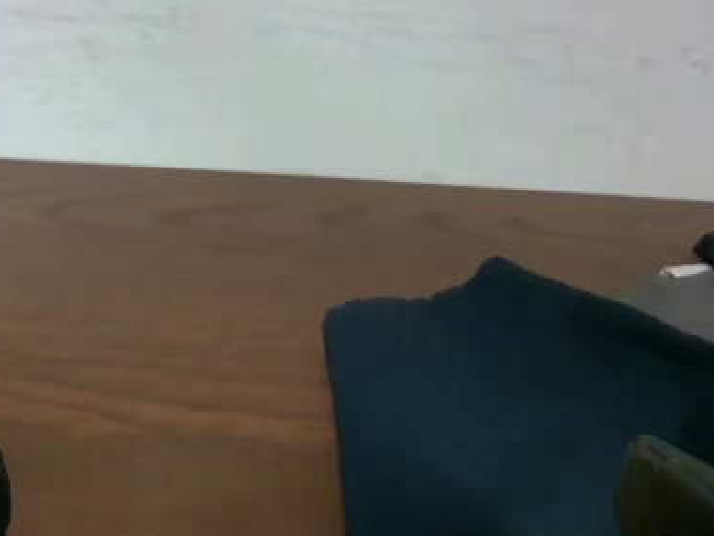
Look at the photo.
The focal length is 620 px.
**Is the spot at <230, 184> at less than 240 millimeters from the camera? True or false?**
False.

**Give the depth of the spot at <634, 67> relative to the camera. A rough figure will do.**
554 millimeters, roughly.

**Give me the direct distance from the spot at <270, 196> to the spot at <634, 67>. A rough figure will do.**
It comes to 336 millimeters.

